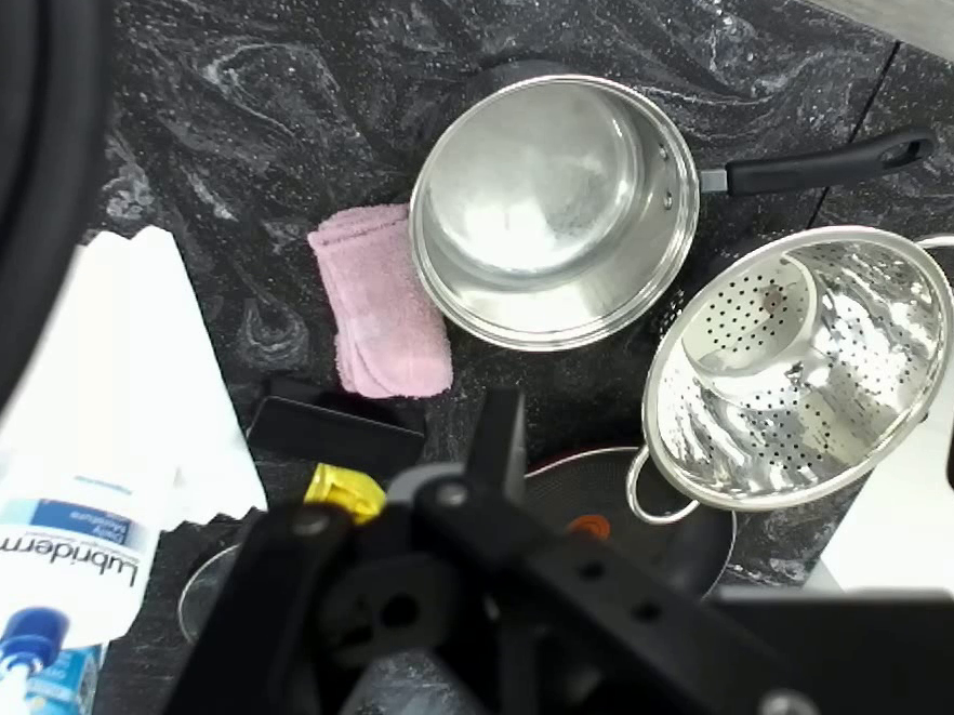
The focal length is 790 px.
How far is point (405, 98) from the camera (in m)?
0.509
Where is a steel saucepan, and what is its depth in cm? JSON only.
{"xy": [552, 206], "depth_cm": 56.9}
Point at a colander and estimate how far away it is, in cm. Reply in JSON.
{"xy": [838, 411], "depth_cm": 61.2}
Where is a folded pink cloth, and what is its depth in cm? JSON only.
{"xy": [386, 308], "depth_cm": 55.3}
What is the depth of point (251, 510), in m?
0.639
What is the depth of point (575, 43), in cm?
52.2
